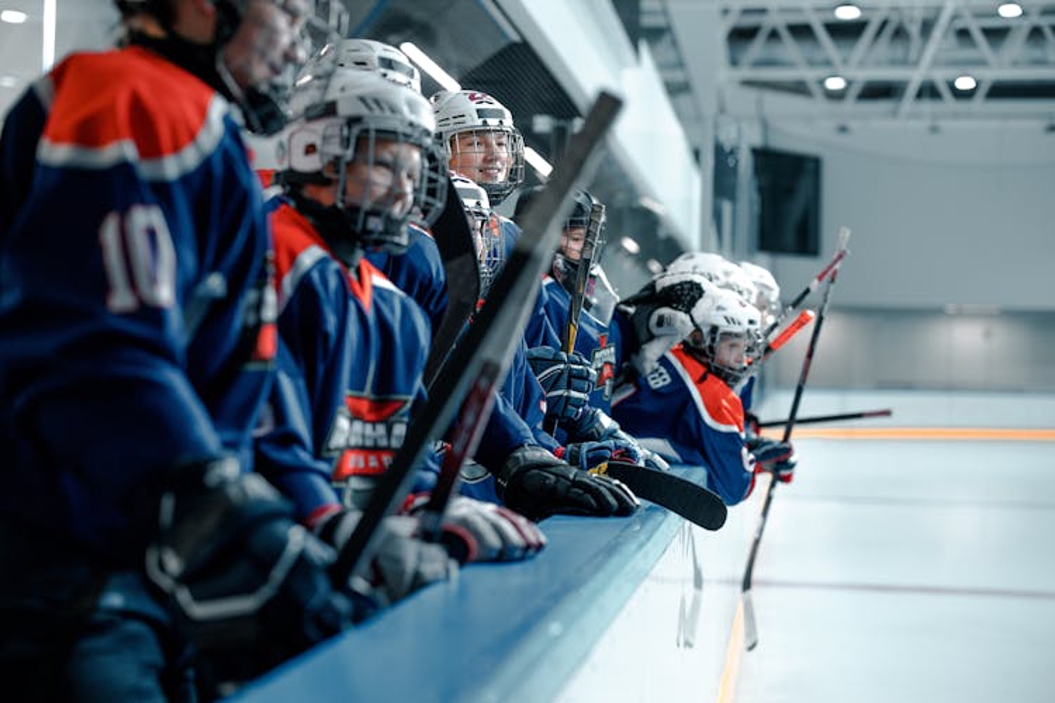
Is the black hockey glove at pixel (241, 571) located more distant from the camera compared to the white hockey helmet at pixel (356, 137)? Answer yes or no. no
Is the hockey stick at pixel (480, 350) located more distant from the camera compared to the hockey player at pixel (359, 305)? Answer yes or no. no
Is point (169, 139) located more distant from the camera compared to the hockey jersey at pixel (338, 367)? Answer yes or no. no
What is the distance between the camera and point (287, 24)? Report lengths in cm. approximately 274.6 cm
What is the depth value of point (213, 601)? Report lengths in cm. approximately 243.1 cm
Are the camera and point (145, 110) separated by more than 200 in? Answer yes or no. no
